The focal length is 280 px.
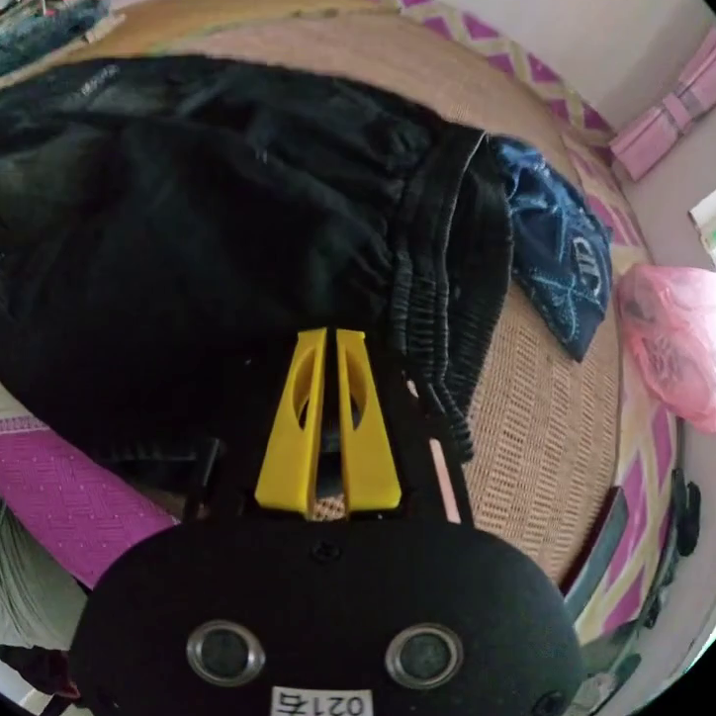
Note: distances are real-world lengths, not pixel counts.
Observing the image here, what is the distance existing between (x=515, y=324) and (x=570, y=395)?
11.3 cm

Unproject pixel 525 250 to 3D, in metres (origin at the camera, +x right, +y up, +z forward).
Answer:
(0.185, 0.112, 0.263)

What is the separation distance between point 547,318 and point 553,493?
192 mm

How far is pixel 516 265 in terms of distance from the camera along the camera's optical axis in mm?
271

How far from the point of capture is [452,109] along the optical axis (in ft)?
1.24

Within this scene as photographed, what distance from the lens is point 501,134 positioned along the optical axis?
42.0 centimetres

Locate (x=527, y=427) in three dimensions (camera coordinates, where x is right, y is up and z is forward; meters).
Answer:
(0.168, -0.071, 0.248)

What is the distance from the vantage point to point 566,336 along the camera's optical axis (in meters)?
0.28

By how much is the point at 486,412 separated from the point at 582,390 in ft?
0.58

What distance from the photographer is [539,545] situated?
0.22 meters

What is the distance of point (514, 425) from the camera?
24.4cm

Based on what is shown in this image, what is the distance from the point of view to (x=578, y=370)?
0.968ft

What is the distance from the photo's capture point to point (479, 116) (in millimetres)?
415

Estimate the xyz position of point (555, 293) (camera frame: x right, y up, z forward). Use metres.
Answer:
(0.223, 0.067, 0.268)

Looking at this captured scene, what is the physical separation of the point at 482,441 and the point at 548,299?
0.17m

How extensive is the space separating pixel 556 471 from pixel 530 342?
0.14m

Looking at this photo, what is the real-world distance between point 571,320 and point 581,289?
0.05 metres

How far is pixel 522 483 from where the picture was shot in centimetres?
23.1
